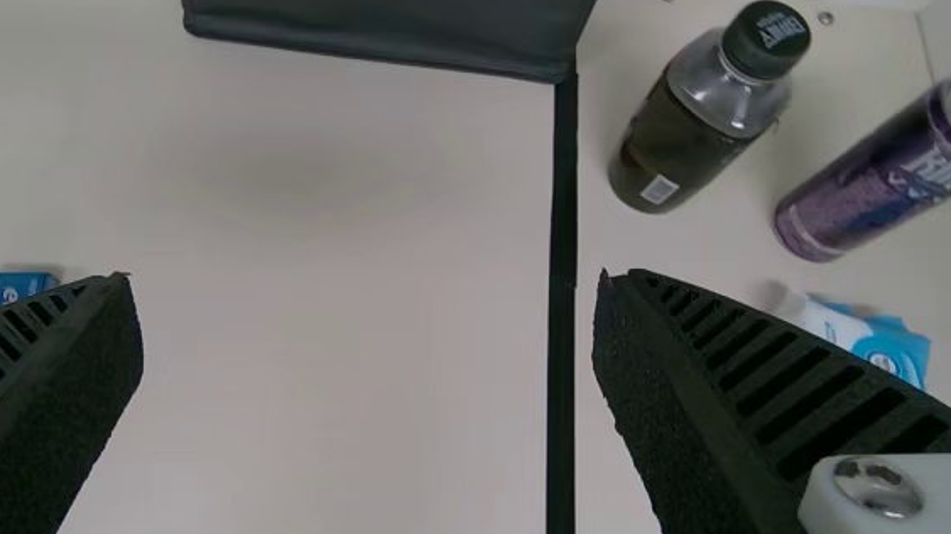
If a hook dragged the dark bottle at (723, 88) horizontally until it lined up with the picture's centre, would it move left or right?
Left

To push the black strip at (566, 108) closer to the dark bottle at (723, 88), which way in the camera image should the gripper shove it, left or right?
Right

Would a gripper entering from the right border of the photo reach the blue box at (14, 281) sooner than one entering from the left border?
No

